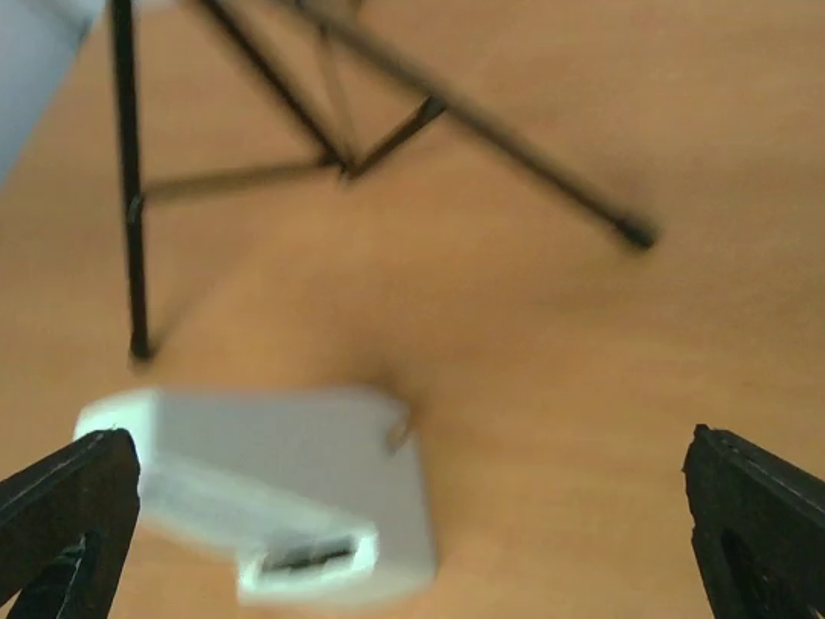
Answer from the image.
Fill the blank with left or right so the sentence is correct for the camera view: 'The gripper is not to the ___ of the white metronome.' left
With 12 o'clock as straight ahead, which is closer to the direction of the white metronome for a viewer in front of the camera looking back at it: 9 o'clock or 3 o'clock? 3 o'clock
